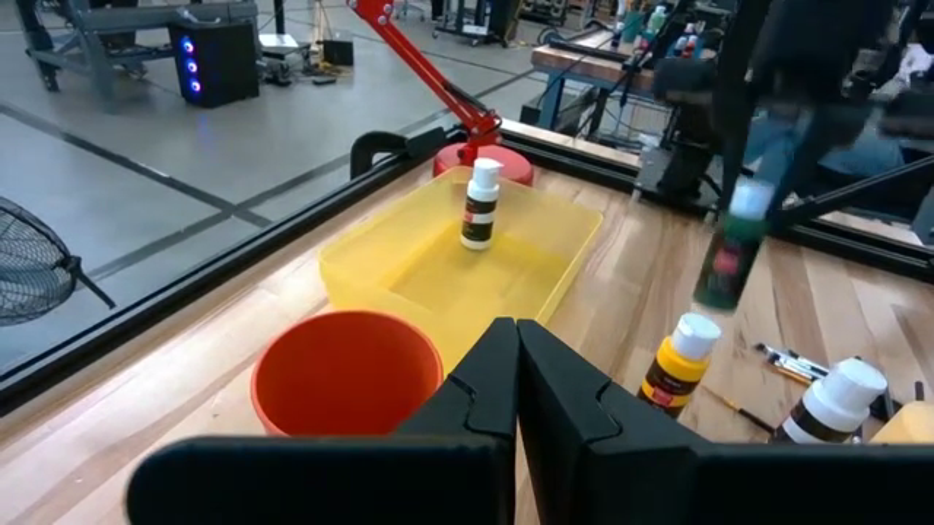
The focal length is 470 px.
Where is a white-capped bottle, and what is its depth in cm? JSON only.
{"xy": [485, 181], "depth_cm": 49.1}
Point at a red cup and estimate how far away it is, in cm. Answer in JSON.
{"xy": [348, 372], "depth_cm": 26.8}
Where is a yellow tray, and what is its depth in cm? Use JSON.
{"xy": [400, 270], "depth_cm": 49.2}
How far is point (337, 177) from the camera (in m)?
2.513
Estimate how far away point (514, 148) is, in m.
0.793
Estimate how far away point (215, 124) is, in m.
2.845
